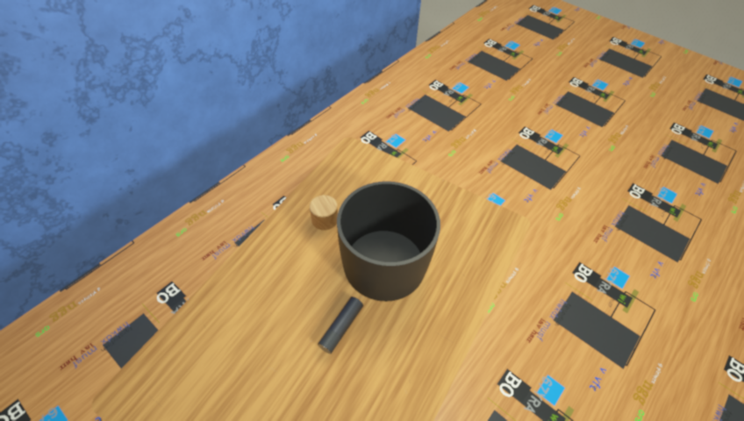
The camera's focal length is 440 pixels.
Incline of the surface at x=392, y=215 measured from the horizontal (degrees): 86 deg
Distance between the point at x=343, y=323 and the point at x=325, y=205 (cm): 15 cm
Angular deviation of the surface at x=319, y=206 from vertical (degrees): 90 deg
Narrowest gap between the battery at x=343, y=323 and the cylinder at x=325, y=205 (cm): 11 cm
